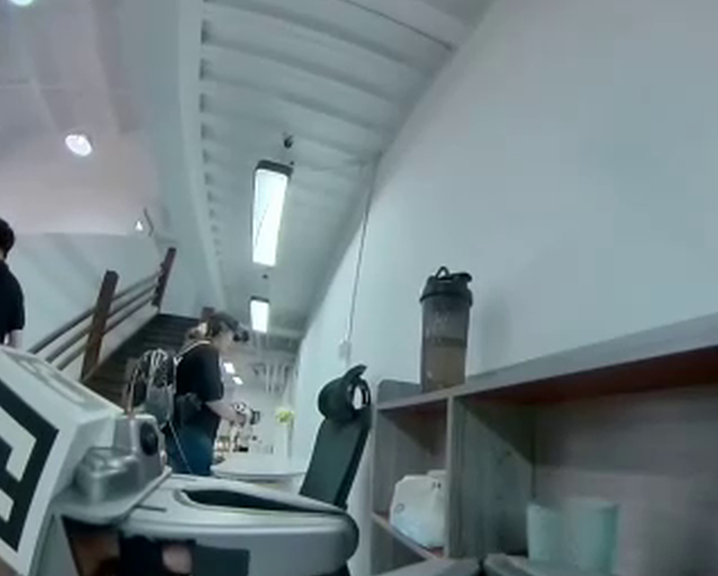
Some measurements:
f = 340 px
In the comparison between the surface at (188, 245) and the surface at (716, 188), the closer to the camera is the surface at (716, 188).
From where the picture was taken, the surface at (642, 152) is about 33.6 cm away.
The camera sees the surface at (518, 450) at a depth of 36.3 cm.
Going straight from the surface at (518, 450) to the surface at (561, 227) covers 32.9 cm.
